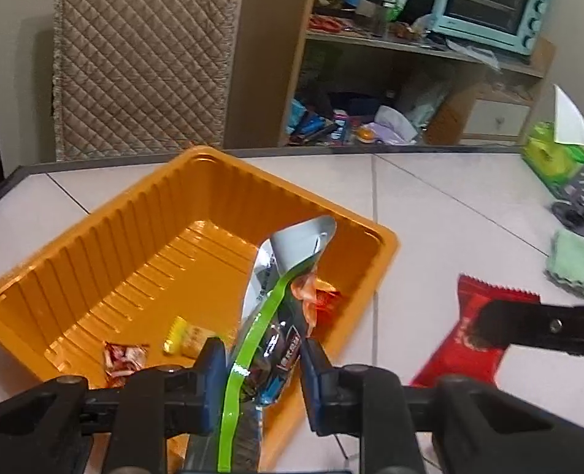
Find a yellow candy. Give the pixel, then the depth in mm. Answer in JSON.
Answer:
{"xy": [188, 340], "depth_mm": 331}

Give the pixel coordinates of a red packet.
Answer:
[326, 297]

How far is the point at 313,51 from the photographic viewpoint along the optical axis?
136.5 centimetres

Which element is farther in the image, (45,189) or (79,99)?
(79,99)

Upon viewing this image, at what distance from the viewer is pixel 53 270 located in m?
0.300

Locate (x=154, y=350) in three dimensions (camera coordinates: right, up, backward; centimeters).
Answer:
(-10.4, -8.7, -33.1)

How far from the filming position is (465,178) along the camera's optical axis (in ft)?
2.160

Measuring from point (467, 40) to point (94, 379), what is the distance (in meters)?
1.311

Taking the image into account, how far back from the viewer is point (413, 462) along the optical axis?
0.214ft

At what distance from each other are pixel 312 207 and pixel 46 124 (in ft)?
3.813

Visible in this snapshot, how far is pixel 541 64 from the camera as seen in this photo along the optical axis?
1.282m

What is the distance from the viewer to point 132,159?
524 millimetres

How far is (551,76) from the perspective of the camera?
4.146ft

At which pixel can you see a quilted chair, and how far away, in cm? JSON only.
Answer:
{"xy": [142, 51], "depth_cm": 97.1}

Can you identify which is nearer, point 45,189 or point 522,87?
point 45,189

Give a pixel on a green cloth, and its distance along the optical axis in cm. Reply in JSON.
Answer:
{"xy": [583, 266], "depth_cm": 50.3}

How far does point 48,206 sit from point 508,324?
1.433ft

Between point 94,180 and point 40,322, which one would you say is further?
point 94,180

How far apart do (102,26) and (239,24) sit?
1.546 feet

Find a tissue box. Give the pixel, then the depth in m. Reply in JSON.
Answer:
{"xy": [553, 149], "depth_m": 0.690}

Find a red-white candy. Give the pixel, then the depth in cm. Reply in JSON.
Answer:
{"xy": [123, 356], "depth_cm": 30.1}

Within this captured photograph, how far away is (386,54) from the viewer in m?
1.465

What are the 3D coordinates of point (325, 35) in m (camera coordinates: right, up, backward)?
(0.077, 0.442, -0.940)
